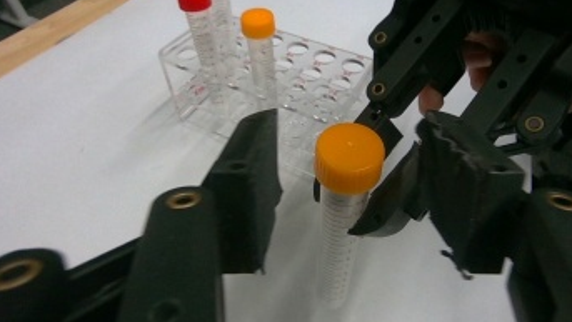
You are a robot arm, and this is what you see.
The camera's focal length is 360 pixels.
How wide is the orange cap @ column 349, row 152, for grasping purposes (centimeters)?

2.0 centimetres.

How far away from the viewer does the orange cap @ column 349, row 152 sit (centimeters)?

10.7 centimetres.

